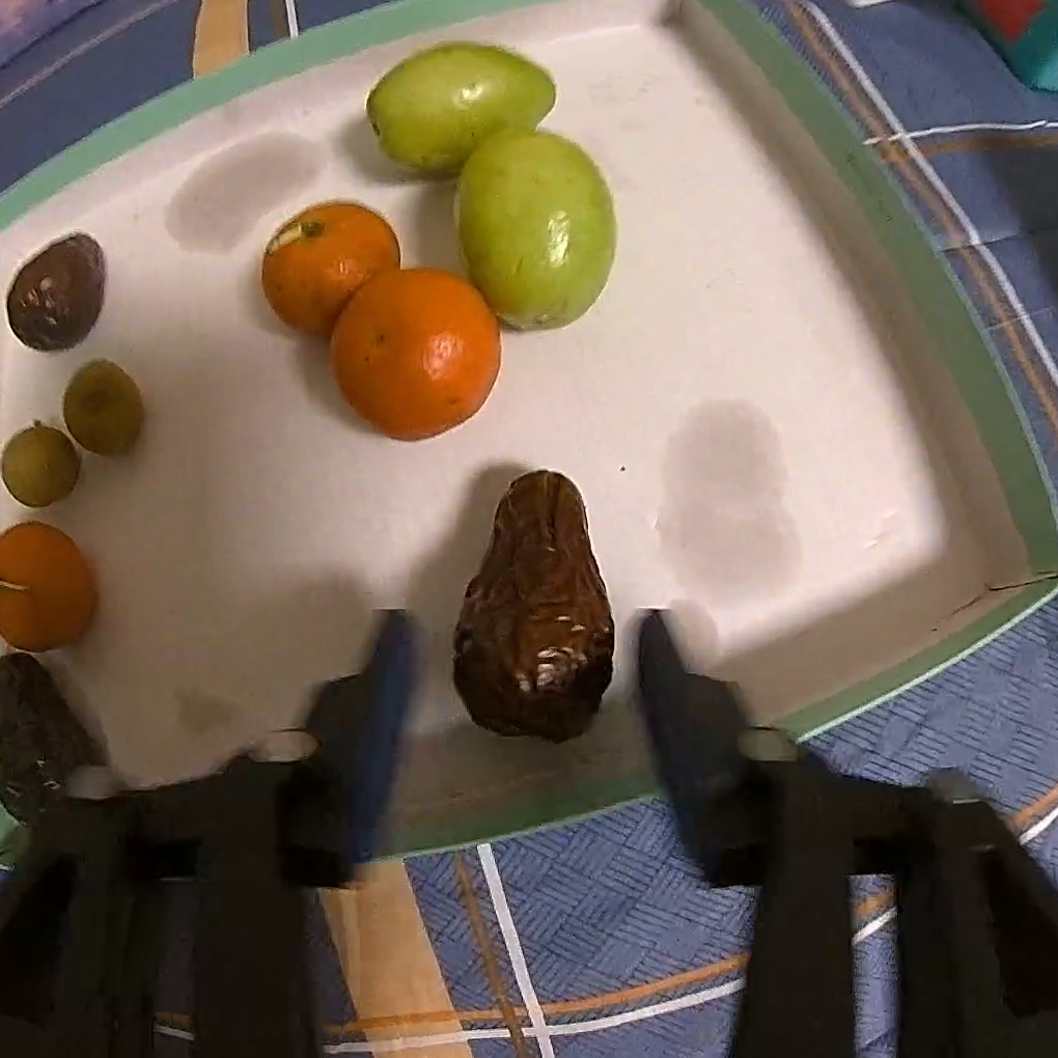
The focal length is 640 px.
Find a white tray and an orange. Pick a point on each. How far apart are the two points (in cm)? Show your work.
White tray: pixel (783, 422), depth ≈ 15.0 cm
Orange: pixel (415, 343), depth ≈ 12.8 cm
Gap across the image ≈ 8.9 cm
Depth gap = 15.0 - 12.8 = 2.2 cm
Total distance = √(gap across the image² + depth gap²) = √(8.9² + 2.2²) = 9.2 cm
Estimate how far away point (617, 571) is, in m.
0.14
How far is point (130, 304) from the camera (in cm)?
17.8
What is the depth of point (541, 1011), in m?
0.11
